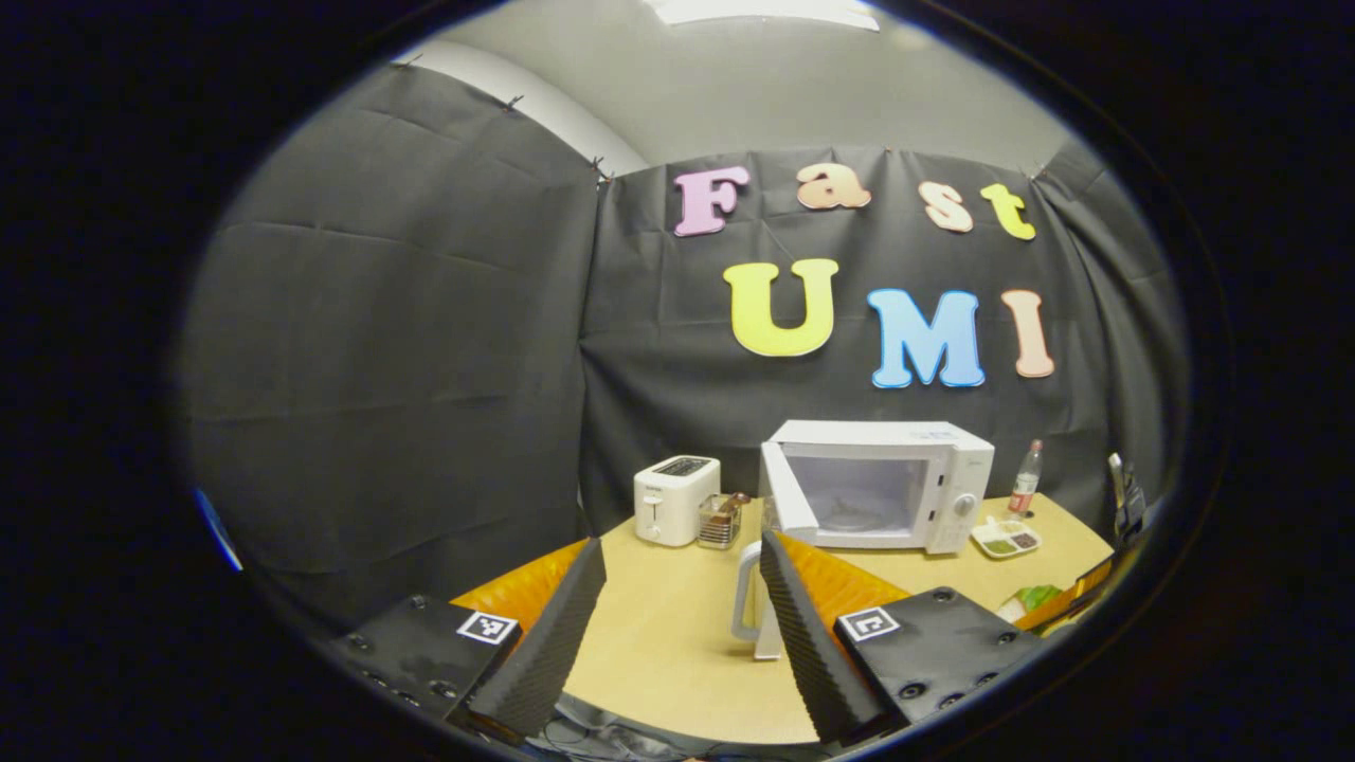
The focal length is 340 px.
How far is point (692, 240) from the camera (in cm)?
107.0
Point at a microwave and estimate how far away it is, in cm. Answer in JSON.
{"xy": [891, 509], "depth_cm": 62.5}
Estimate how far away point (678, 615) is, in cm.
42.6
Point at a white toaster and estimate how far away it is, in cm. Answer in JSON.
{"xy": [680, 479], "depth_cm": 67.0}
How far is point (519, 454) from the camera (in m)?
0.868
